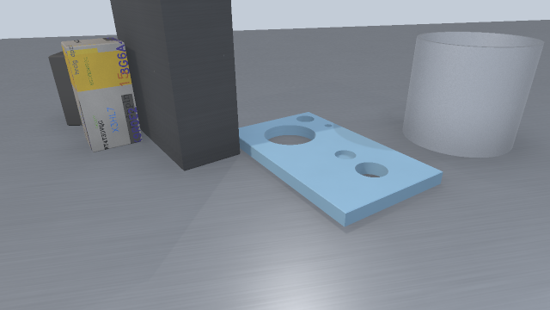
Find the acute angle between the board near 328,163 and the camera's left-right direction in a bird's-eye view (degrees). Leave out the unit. 58
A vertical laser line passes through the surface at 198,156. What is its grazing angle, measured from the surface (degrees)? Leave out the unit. 0
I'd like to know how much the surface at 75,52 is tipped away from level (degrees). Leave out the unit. 90
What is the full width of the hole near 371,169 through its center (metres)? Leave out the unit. 0.022
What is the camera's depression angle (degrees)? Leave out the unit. 26
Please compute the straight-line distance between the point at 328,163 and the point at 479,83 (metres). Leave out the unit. 0.122
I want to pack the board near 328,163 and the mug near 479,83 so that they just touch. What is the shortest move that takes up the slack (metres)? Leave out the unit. 0.040
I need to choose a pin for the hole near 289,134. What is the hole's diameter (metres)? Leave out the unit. 0.044
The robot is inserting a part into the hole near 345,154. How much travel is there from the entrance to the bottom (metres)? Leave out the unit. 0.004
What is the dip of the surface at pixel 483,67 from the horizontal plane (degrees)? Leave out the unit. 90
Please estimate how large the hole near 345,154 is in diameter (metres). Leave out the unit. 0.016
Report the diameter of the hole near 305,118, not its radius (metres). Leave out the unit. 0.017
